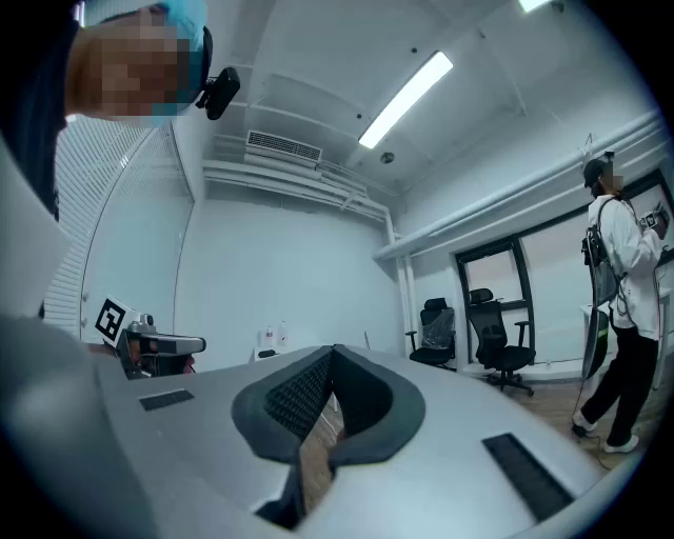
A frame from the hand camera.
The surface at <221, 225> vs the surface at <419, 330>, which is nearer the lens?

Looks like the surface at <221, 225>.

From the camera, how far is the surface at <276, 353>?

148 centimeters or so.

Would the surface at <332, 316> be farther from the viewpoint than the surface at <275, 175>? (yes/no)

Yes.

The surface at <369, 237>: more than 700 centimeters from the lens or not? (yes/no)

No.

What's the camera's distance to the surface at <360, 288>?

261 centimeters from the camera.

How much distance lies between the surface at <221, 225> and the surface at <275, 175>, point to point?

Roughly 97 centimeters in a straight line.

